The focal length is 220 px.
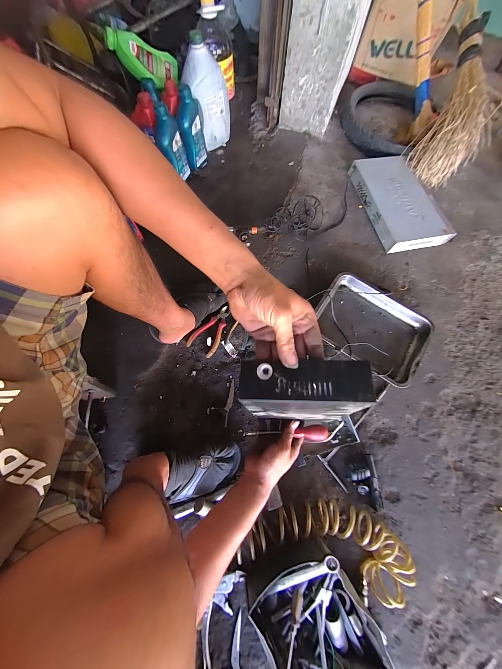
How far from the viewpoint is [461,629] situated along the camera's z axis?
515 mm

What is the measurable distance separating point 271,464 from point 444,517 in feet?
1.802

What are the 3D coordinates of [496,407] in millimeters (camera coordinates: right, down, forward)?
(754, 226, 680)

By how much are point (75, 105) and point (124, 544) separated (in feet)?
1.336

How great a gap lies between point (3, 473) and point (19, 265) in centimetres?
18.6

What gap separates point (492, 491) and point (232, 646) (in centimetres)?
75.5

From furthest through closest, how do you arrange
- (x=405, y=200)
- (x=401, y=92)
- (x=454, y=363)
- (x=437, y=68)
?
(x=437, y=68) → (x=401, y=92) → (x=405, y=200) → (x=454, y=363)

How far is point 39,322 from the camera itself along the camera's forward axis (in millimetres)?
257

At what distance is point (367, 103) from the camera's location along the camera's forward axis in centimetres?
110.8

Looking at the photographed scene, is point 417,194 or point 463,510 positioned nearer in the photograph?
point 463,510

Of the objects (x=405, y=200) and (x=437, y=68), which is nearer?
(x=405, y=200)

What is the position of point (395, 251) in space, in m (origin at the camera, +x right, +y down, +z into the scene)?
(0.548, -0.315, 0.842)

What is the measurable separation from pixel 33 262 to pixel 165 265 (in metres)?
0.555

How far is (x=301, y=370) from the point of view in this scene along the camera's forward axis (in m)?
0.276

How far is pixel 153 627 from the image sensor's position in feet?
0.421

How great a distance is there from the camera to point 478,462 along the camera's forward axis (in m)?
0.629

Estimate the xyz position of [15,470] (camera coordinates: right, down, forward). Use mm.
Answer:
(-212, 122, 199)

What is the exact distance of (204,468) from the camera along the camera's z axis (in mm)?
537

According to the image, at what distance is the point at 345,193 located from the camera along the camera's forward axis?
3.009 feet

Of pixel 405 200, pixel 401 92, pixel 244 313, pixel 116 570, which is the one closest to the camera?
pixel 116 570

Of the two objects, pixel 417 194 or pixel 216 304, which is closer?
pixel 216 304

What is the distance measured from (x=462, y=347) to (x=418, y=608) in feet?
2.322

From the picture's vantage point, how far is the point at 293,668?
1.407ft
